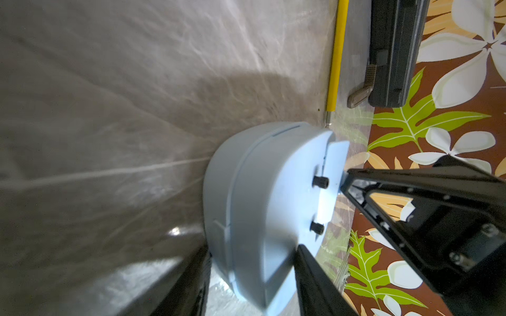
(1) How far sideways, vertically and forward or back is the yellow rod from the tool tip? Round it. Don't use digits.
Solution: Right by nine centimetres / up by ten centimetres / forward by fifteen centimetres
